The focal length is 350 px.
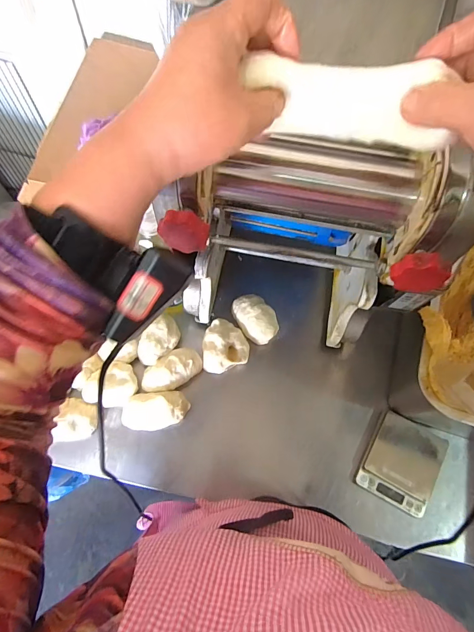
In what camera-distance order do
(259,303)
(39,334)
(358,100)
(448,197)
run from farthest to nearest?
(259,303)
(448,197)
(358,100)
(39,334)

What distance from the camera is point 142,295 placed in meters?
0.23

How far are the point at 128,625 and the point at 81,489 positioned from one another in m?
1.20

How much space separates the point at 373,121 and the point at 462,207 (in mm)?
99

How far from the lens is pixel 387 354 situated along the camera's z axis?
61.2 cm

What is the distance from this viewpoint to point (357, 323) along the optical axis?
0.54 m

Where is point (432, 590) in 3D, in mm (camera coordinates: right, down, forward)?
(685, 968, 1173)

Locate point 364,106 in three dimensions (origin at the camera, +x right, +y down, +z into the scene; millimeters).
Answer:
(86, -141, 259)

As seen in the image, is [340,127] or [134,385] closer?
[340,127]

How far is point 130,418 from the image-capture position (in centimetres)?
52.7

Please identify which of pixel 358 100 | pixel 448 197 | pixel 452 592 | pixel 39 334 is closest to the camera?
pixel 39 334

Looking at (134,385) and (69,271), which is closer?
(69,271)

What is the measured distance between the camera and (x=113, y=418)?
0.53 meters

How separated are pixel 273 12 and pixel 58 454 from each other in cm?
55.2

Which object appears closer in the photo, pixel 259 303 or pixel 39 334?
pixel 39 334

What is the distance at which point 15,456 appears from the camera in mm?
196

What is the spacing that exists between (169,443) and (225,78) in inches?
18.84

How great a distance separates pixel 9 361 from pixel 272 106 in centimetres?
22.3

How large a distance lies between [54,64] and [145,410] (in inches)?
33.94

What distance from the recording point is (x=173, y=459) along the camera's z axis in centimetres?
53.2

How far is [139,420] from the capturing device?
52.6cm

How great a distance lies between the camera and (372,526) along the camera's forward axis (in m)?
0.49

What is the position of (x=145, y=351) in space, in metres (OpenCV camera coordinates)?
(-0.150, 0.061, 0.565)
